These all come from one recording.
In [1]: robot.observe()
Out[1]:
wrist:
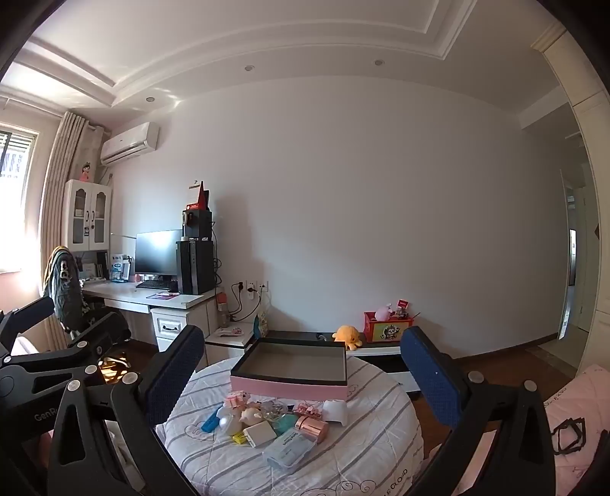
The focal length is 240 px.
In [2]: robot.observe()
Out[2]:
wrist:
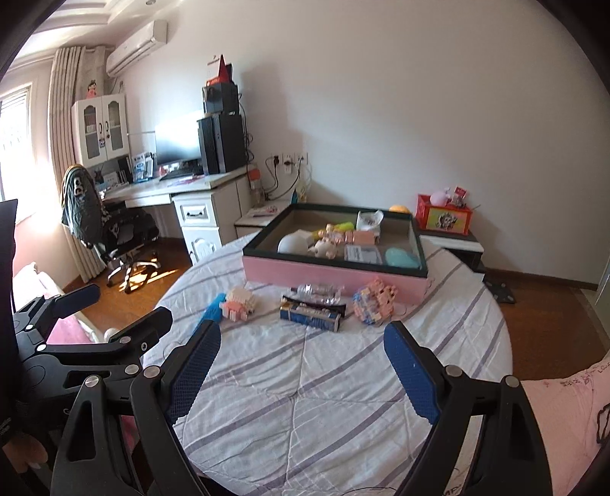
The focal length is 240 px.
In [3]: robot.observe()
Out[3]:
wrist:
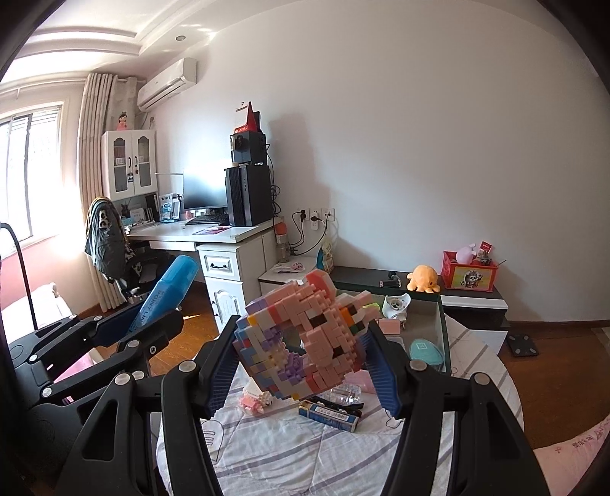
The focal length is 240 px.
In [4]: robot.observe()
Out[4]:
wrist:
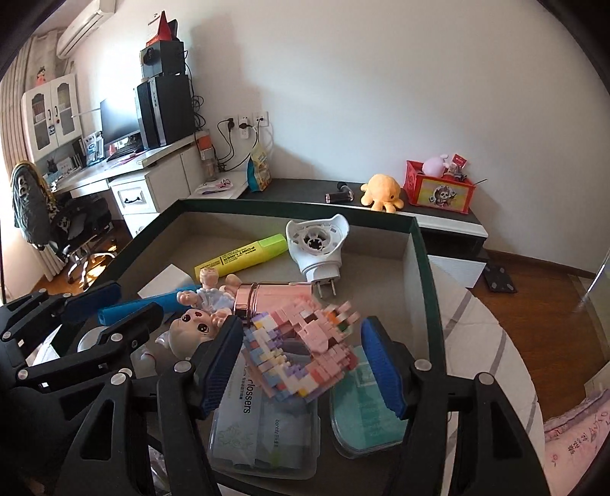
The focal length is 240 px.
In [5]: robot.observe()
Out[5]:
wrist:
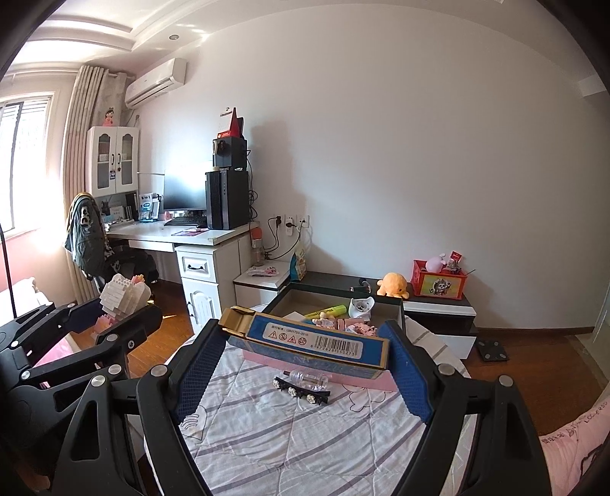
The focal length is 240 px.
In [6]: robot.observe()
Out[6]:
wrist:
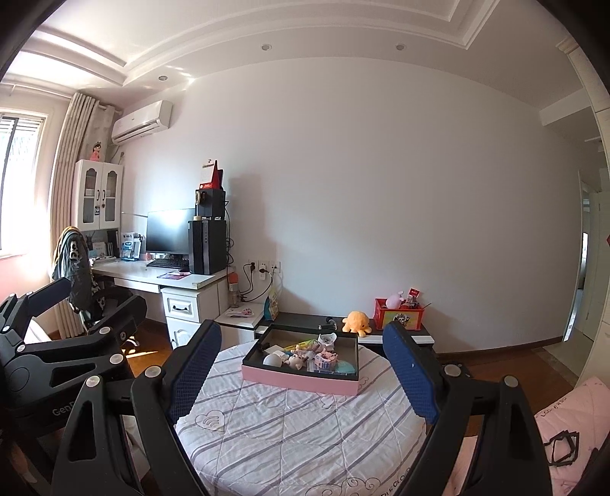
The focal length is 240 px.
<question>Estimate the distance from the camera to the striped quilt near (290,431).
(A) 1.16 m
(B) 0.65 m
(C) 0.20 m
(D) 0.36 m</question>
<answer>D</answer>
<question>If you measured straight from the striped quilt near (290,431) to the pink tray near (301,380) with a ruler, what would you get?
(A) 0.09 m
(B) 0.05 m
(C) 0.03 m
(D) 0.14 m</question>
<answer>D</answer>
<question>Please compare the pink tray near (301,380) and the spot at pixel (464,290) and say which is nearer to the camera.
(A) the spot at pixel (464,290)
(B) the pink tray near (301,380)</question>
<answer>B</answer>
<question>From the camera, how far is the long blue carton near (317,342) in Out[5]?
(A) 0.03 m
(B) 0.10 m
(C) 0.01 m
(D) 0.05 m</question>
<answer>B</answer>
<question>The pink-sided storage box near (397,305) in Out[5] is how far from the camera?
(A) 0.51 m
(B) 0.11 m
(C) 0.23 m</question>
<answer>A</answer>
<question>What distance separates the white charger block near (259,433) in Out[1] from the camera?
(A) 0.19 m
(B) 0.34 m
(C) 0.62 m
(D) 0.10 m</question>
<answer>B</answer>
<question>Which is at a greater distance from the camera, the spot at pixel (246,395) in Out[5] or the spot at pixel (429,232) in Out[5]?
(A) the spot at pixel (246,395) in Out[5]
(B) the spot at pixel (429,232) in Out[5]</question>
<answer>B</answer>
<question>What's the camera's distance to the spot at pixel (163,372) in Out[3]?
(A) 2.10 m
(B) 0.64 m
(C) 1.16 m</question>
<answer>C</answer>
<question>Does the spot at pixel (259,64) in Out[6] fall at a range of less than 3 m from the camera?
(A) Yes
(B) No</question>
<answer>A</answer>
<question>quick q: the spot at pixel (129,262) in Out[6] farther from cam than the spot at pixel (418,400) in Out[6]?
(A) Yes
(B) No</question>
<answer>A</answer>
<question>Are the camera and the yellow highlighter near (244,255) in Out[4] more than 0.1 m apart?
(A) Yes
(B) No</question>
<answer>A</answer>
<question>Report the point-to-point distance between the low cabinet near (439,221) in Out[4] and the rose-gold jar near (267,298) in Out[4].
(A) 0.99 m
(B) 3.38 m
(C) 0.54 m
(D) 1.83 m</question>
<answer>A</answer>
